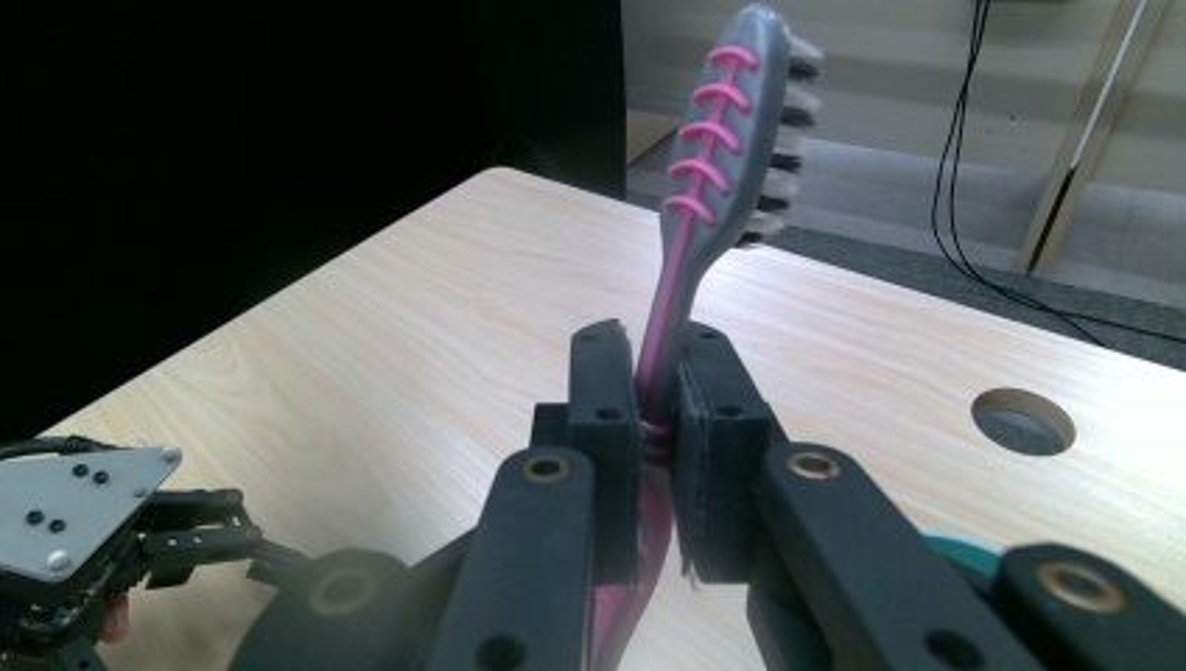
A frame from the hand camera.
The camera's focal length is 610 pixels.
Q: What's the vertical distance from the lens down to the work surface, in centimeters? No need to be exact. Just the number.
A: 30
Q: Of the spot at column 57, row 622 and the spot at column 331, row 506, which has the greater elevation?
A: spot at column 57, row 622
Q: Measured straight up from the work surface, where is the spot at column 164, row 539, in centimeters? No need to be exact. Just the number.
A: 7
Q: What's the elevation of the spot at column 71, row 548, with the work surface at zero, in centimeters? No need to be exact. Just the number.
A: 13
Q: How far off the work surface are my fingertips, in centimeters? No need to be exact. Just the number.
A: 22
